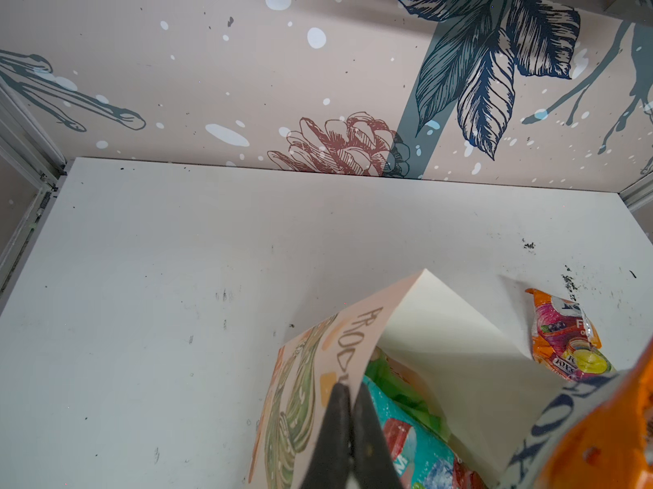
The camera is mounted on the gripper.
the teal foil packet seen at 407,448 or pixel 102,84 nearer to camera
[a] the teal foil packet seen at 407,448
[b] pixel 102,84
[a]
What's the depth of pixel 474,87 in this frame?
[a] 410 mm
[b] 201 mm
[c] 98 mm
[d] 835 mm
[a]
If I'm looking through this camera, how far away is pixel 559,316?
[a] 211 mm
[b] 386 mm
[b]
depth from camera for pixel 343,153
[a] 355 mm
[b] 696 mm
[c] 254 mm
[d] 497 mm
[d]
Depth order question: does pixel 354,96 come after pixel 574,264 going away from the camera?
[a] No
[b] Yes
[a]
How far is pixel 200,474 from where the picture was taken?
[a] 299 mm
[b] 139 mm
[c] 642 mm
[a]
